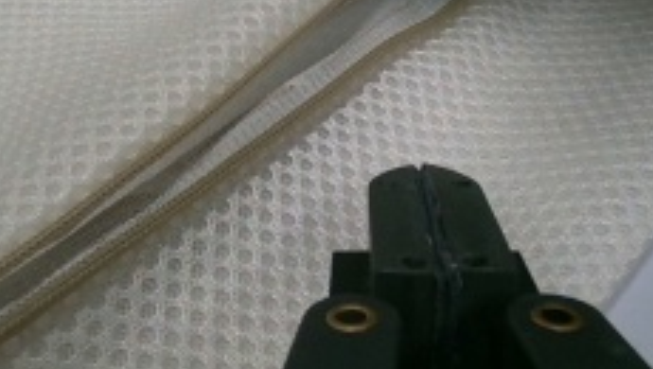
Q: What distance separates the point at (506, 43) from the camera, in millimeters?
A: ~141 mm.
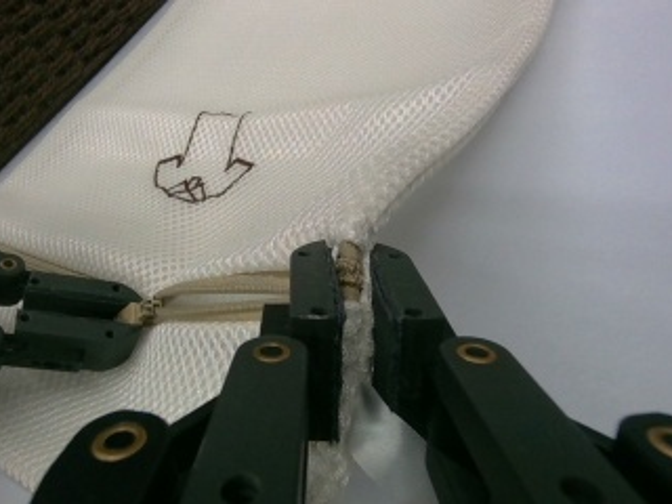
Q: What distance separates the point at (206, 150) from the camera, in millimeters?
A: ~240 mm.
